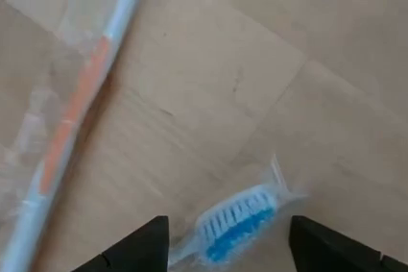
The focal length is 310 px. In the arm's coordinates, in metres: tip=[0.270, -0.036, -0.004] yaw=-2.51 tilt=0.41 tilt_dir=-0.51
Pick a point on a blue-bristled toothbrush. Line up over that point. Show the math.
Blue-bristled toothbrush: pixel (229, 224)
Where the gripper would land: (230, 227)
Gap right in the image ~ 0.001 m
Gap up in the image ~ 0.001 m
Image right, in the arm's axes = (cos(yaw), sin(yaw)) = (cos(-2.51), sin(-2.51)) = (-0.807, -0.590)
Image up, in the arm's axes = (-sin(yaw), cos(yaw)) = (0.590, -0.807)
Move = gap right * image right + gap up * image up = 0.001 * (-0.807, -0.590) + 0.001 * (0.590, -0.807) = (0.000, -0.001) m
Goal = tip + move = (0.270, -0.036) + (0.000, -0.001) = (0.270, -0.037) m
Distance to move = sqrt(0.000**2 + (-0.001)**2) = 0.001 m
Lined up already (within 0.02 m)? 0.001 < 0.02, so yes
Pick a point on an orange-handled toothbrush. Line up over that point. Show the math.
Orange-handled toothbrush: pixel (69, 114)
Where the gripper would land: (230, 227)
Gap right in the image ~ -0.063 m
Gap up in the image ~ 0.041 m
Image right, in the arm's axes = (cos(yaw), sin(yaw)) = (cos(-2.51), sin(-2.51)) = (-0.807, -0.590)
Image up, in the arm's axes = (-sin(yaw), cos(yaw)) = (0.590, -0.807)
Move = gap right * image right + gap up * image up = -0.063 * (-0.807, -0.590) + 0.041 * (0.590, -0.807) = (0.075, 0.004) m
Goal = tip + move = (0.270, -0.036) + (0.075, 0.004) = (0.345, -0.032) m
Distance to move = sqrt(0.075**2 + 0.004**2) = 0.075 m
Lined up already (within 0.02 m)? 0.075 >= 0.02, so no
